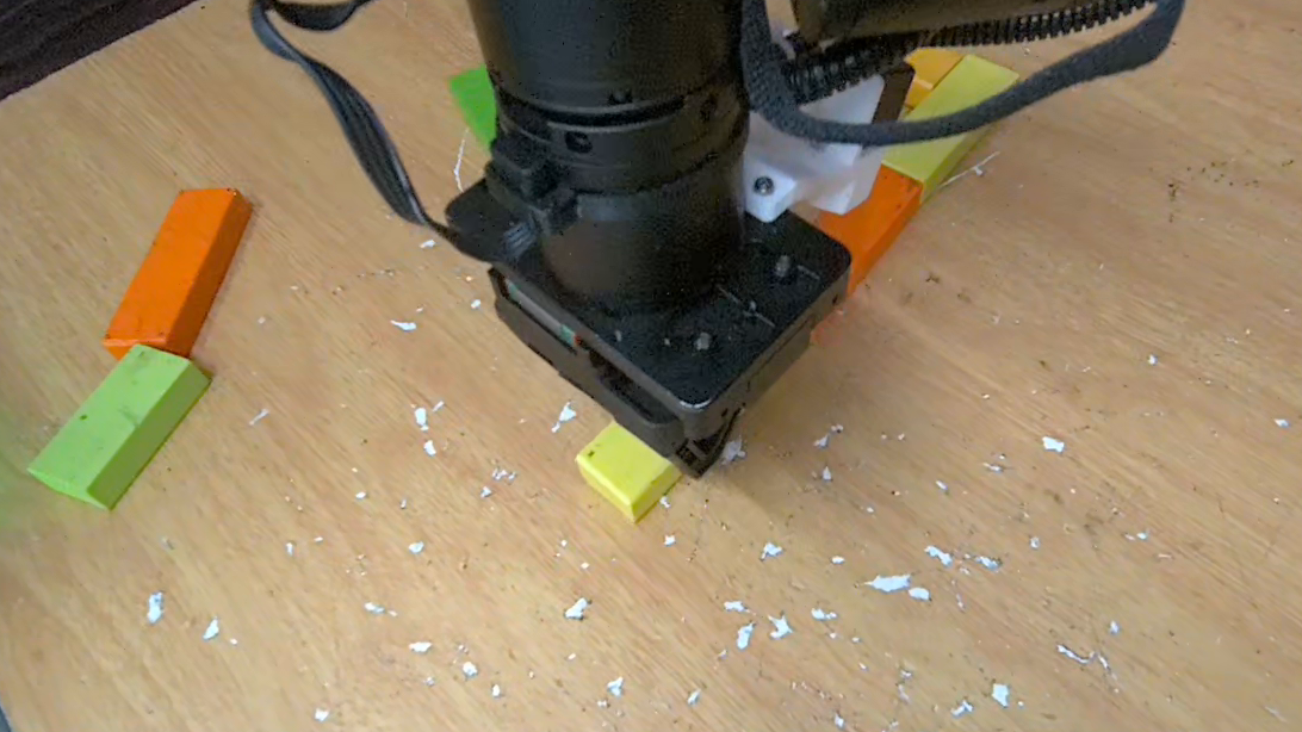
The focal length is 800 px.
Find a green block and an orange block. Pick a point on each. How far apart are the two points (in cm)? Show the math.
Green block: at (110, 440), depth ≈ 30.8 cm
Orange block: at (166, 305), depth ≈ 34.3 cm
Difference across the image ≈ 5.3 cm
Depth difference = 34.3 - 30.8 = 3.5 cm
Distance = sqrt(difference across the image^2 + depth difference^2) = sqrt(5.3^2 + 3.5^2) = 6.4 cm
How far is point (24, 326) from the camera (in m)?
0.363
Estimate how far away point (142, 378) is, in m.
0.322
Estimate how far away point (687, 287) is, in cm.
20.3
